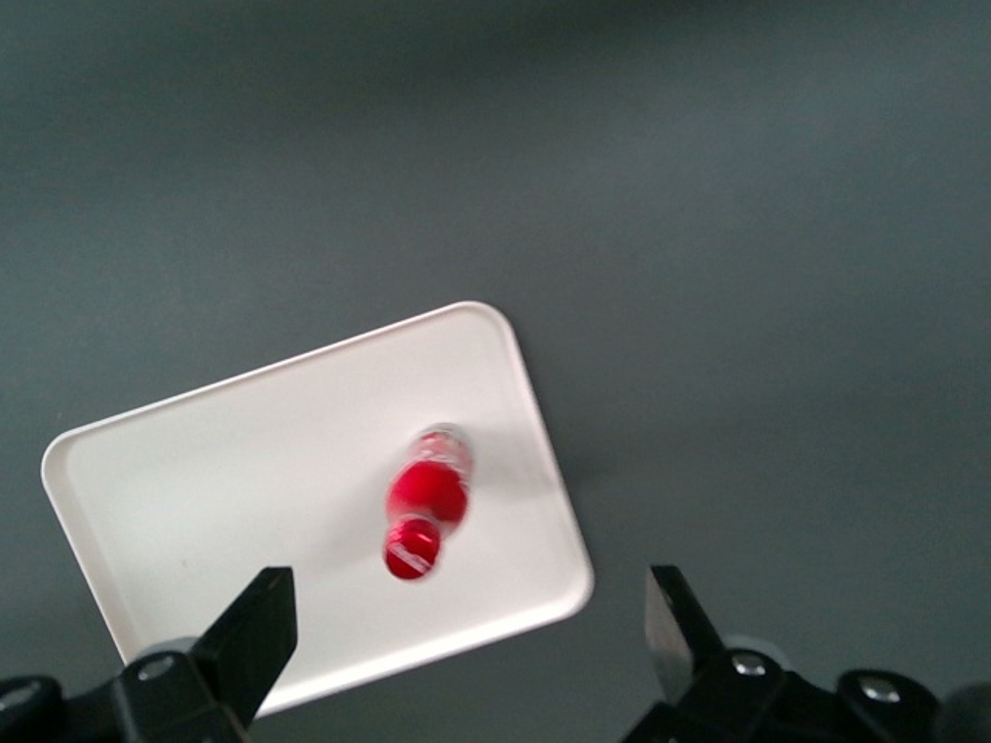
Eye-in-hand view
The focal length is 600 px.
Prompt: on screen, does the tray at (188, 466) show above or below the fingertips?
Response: above

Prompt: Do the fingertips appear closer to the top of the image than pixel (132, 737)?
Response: yes

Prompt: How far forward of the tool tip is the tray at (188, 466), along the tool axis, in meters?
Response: ~0.308 m

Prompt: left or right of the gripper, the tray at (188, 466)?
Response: left

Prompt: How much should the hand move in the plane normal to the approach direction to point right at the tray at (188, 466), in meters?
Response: left by 0.241 m / down by 0.061 m

